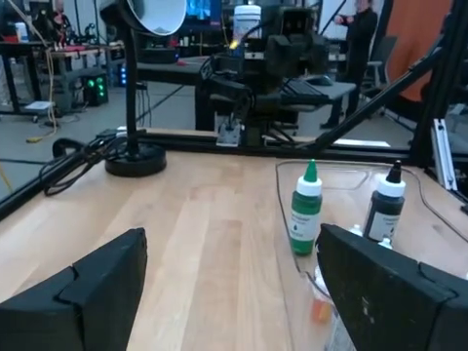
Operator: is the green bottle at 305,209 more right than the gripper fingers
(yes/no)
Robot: Yes
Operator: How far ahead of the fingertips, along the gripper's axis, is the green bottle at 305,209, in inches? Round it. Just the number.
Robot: 9
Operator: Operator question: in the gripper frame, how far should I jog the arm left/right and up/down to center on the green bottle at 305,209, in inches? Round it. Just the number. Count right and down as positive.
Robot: 4, 4
